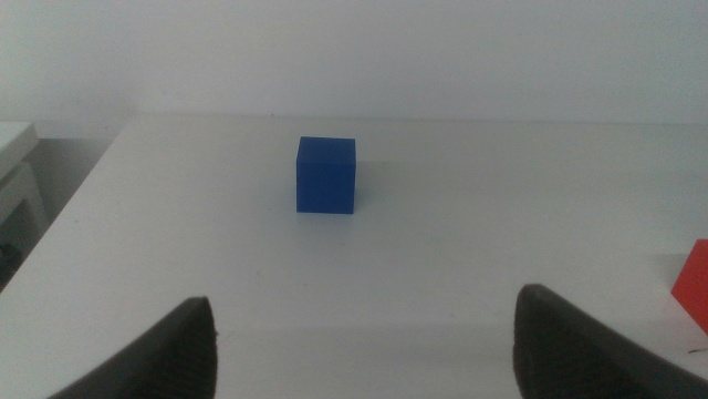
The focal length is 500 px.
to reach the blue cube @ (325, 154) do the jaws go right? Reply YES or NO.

NO

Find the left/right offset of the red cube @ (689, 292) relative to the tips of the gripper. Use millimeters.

Should be 229 millimeters right.

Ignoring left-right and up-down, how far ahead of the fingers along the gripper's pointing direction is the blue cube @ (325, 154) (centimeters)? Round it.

Close to 31 centimeters.

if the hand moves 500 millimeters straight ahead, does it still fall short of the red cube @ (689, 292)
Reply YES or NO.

NO

